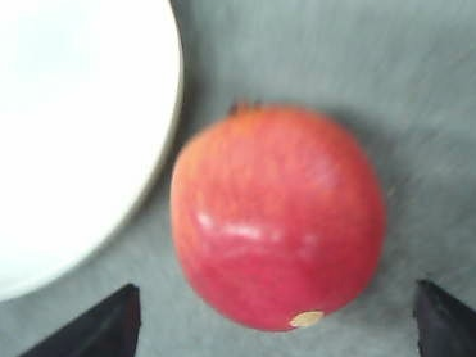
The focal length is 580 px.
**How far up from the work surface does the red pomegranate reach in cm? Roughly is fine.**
about 7 cm

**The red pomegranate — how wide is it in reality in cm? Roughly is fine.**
about 7 cm

